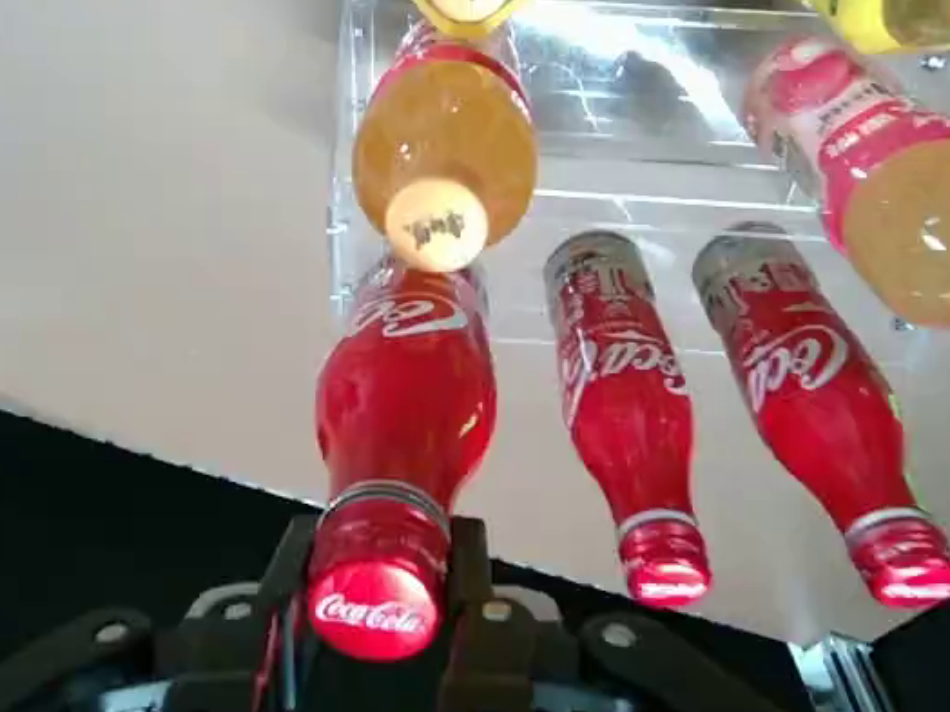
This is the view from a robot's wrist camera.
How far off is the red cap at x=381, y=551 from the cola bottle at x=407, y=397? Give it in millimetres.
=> Looks like 42 millimetres.
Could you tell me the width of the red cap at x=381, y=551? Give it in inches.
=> Best guess: 0.9 inches.
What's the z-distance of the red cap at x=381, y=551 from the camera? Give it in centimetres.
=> The depth is 12.1 centimetres.
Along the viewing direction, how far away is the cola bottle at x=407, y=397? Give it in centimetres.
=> 15.6 centimetres or so.
